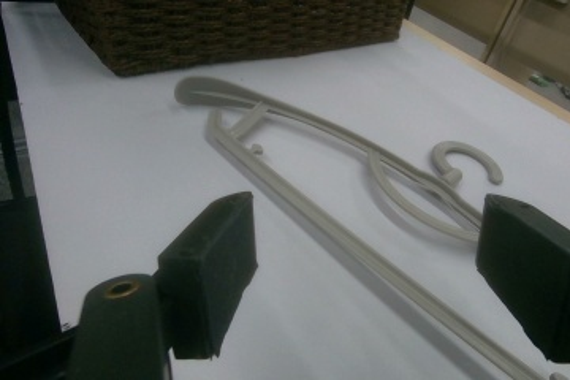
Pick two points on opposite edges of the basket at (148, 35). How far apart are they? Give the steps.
Real size ≈ 36.9 cm
Edges: (84, 38), (395, 38)
Size in pixels = 395 - 84 = 311 px
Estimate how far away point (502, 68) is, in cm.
141.8
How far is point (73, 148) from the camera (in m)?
0.23
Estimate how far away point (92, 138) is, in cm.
24.4
